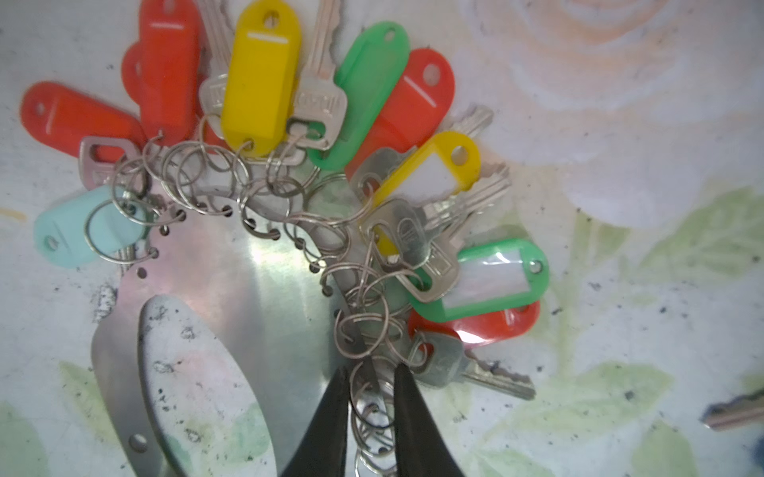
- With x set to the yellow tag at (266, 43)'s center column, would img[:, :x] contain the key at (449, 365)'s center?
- no
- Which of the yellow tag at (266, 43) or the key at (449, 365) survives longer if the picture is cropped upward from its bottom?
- the yellow tag
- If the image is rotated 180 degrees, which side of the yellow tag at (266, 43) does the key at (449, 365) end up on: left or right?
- left
